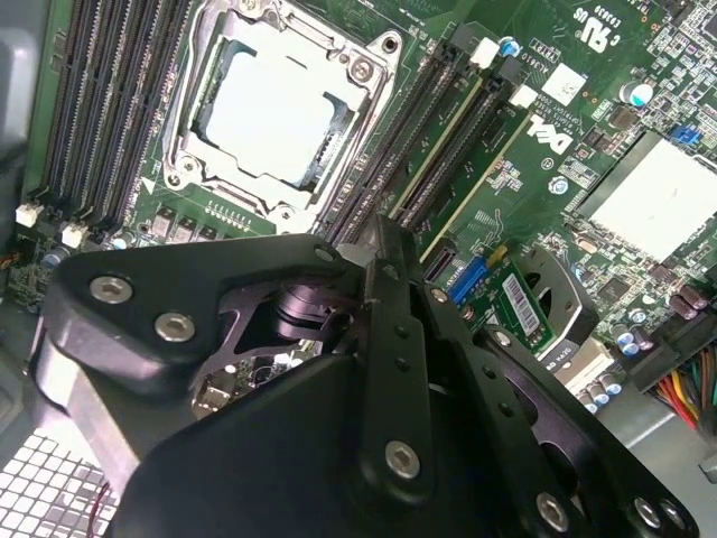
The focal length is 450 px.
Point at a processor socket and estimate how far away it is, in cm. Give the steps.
Position in the image: (282, 107)
Edge pixels: (187, 92), (366, 139)
Size in pixels = sqrt((366 - 187)^2 + (139 - 92)^2) = 185 px
Actual size: about 7.4 cm
Distance from the camera = focal length * actual size / size in pixels = 450 * 7.4 / 185 = 18.0 cm
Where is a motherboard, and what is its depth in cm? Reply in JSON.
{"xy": [551, 111], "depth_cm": 17.8}
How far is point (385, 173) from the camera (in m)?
0.192
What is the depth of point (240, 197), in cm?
19.9
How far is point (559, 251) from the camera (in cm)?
21.0
